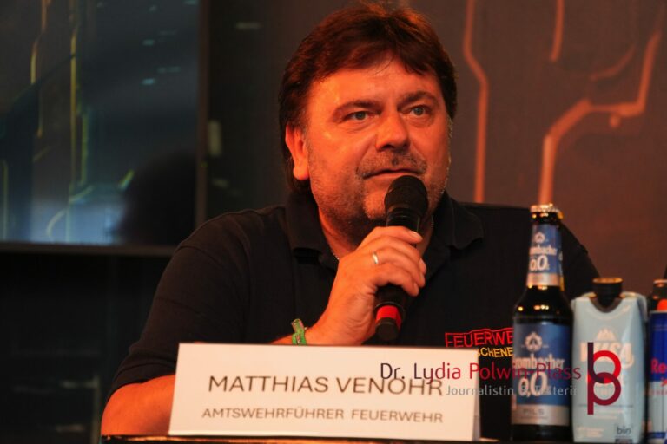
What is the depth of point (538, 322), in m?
4.514
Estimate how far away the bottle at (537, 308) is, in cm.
454.5
